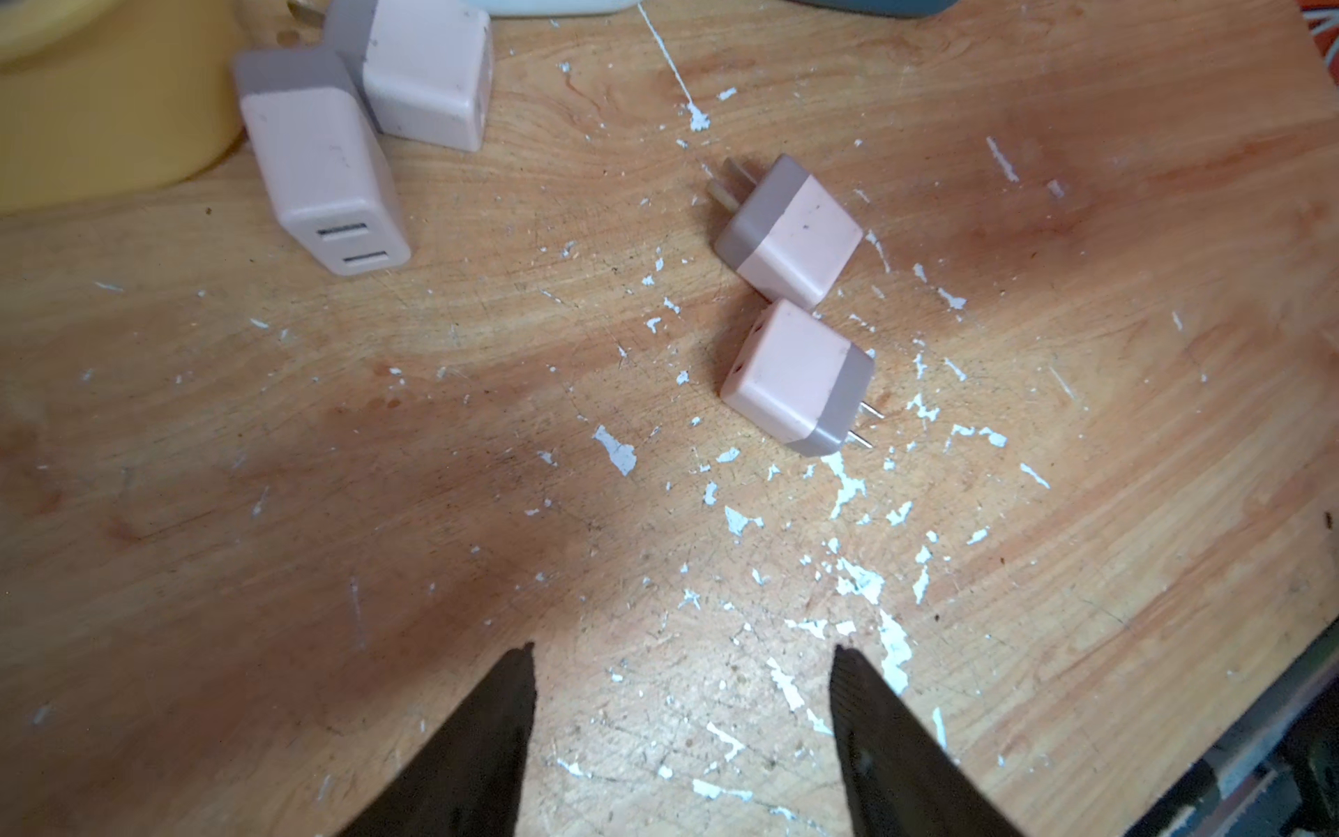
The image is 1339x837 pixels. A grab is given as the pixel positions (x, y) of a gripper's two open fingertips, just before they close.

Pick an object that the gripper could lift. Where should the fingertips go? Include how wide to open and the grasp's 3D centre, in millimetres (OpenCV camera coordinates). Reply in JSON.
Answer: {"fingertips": [[742, 468], [842, 324]], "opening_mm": 74, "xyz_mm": [48, -5, 189]}

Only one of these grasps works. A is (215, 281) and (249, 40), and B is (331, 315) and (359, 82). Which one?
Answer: B

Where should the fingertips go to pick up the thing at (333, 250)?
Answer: [[257, 206], [431, 181]]

